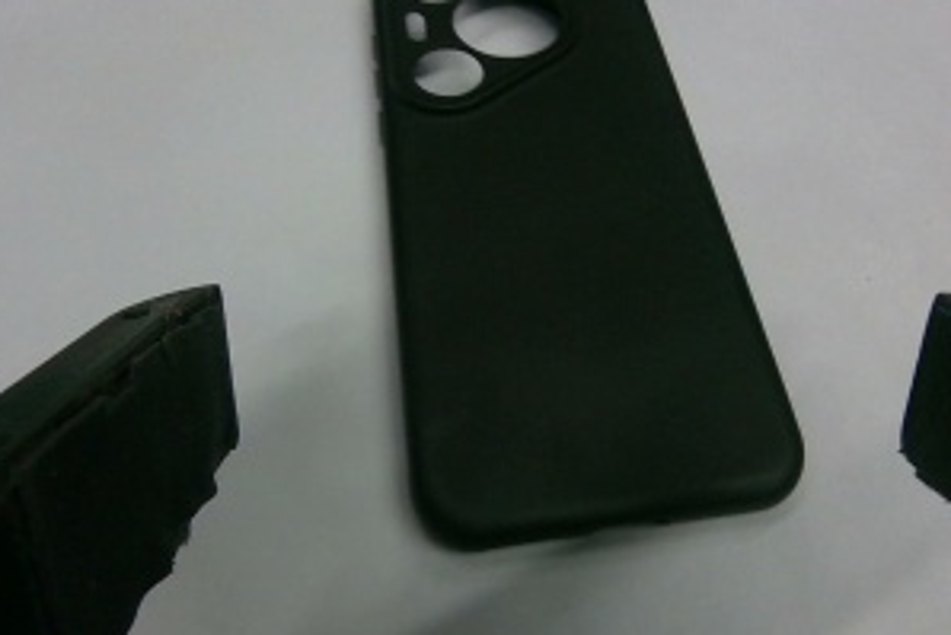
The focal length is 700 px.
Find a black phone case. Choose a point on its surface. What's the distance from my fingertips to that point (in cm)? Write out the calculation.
Where the fingertips would meet: at (563, 337), depth ≈ 11.4 cm
Black phone case: at (601, 416), depth ≈ 13.5 cm
Ahead = object depth - fingertip depth = 13.5 - 11.4 = 2.1 cm
Right of the fingertips ≈ 0.9 cm
Down from the fingertips ≈ 1.7 cm
Distance = √(ahead² + right² + down²) = √(2.1² + 0.9² + 1.7²) = 2.8 cm
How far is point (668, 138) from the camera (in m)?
0.169
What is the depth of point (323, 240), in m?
0.162
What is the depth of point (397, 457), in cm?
13.9
